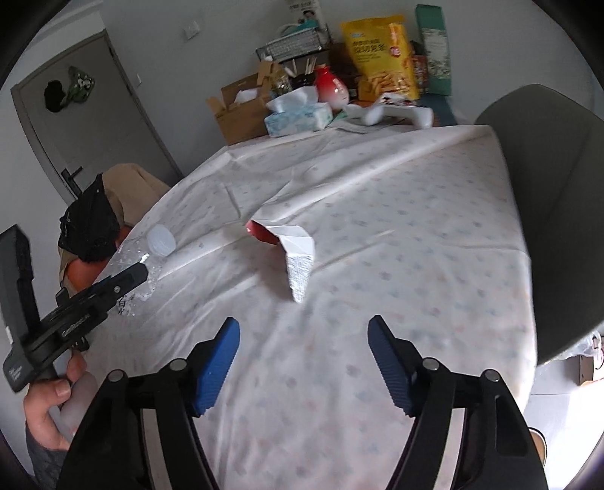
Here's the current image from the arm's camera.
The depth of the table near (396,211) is 23.9 centimetres.
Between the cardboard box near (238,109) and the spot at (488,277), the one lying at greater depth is the cardboard box near (238,109).
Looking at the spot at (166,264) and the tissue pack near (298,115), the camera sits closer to the spot at (166,264).
